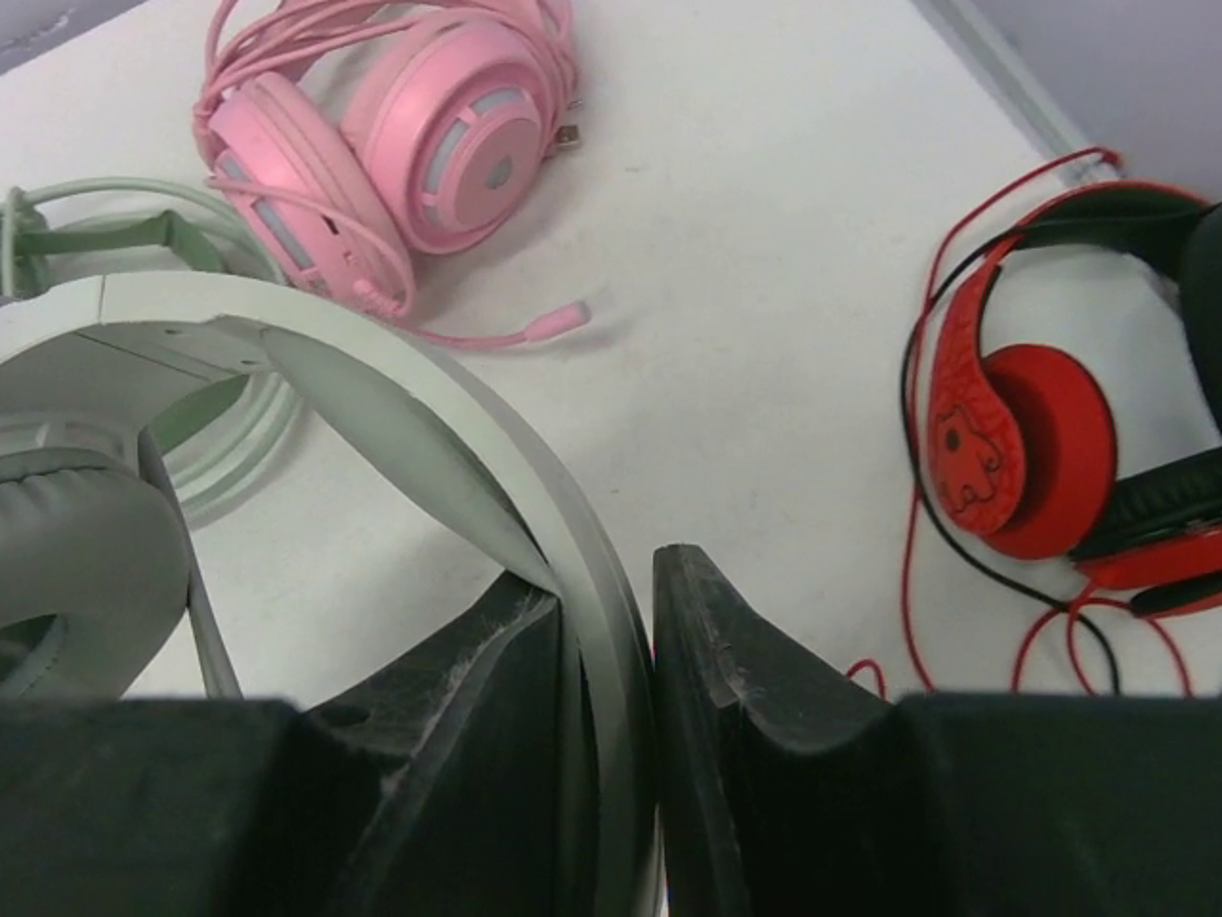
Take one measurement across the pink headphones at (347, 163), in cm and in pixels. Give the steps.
Physical span ≈ 13.9 cm
Endpoints: (209, 163), (539, 163)
Apparent span = 539 − 209 = 330 px
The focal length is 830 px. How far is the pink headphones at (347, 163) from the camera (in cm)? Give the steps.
Distance from the camera = focal length × physical span / apparent span = 830 × 13.9 / 330 = 35.0 cm
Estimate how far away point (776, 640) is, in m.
0.10
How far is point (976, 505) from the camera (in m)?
0.32
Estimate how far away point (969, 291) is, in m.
0.34
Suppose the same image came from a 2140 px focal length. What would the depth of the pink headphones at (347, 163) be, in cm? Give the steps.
Distance from the camera = focal length × physical span / apparent span = 2140 × 13.9 / 330 = 90.1 cm
